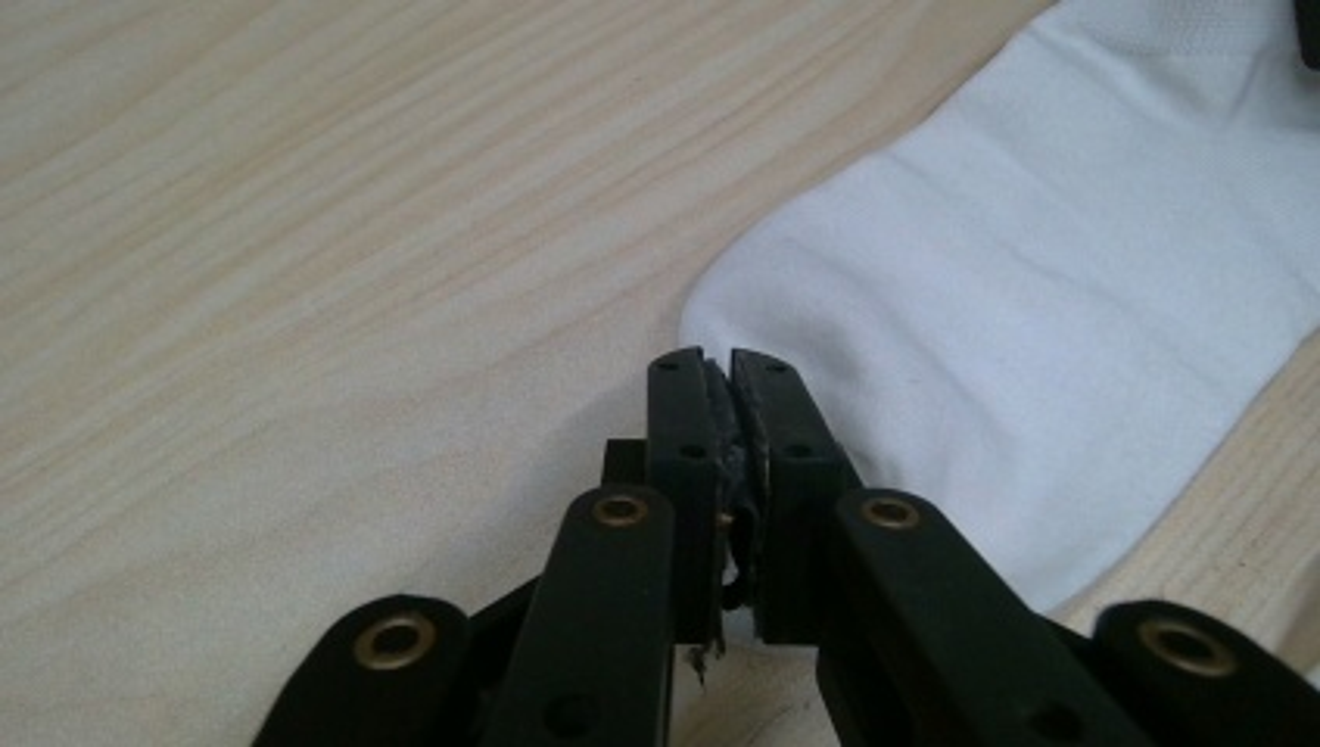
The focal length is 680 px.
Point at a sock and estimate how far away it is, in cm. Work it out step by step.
Pixel: (1063, 312)
Edge pixels: (925, 123), (1253, 395)
Size in pixels = sqrt((1253 - 925)^2 + (395 - 123)^2) = 426 px
True size ≈ 8.1 cm
Depth = focal length * true size / size in pixels = 680 * 8.1 / 426 = 12.9 cm
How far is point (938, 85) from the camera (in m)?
0.15
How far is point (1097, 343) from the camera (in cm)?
12.6
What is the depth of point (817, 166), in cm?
14.1
